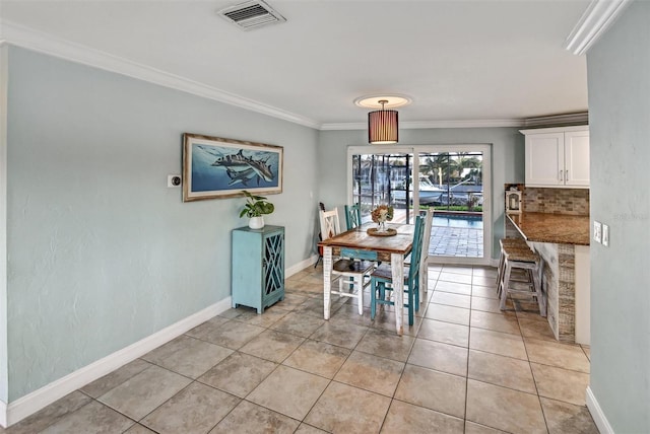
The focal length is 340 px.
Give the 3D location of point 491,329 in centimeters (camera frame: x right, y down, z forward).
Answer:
(155, 105, 320)

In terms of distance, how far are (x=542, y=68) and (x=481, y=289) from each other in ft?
8.58

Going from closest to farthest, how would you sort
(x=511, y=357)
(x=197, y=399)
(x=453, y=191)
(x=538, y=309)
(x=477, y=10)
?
1. (x=477, y=10)
2. (x=197, y=399)
3. (x=511, y=357)
4. (x=538, y=309)
5. (x=453, y=191)

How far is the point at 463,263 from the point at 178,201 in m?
4.32

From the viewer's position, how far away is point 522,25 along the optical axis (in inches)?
78.5

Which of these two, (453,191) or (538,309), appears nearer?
(538,309)

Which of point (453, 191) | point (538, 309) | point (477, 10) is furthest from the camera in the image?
point (453, 191)

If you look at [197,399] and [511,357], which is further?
[511,357]

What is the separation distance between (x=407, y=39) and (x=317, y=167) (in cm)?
363

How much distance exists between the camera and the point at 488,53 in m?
2.41

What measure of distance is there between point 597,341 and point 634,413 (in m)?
0.49

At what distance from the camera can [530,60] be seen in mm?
2551

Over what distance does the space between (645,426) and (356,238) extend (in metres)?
2.41

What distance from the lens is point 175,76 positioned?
9.52 feet

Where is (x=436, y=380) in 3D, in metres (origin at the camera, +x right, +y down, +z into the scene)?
(0.78, 1.15, 2.40)

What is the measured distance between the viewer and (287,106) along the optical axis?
13.8 ft

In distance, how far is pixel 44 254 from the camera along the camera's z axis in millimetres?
2166

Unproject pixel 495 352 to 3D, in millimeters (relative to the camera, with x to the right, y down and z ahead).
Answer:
(1384, 1103, 2783)

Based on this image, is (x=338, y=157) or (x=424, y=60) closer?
(x=424, y=60)

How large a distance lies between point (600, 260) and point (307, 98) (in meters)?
3.00

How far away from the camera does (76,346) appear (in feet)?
7.70

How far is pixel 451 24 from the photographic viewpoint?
6.44 ft

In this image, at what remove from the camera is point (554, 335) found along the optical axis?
10.0 ft
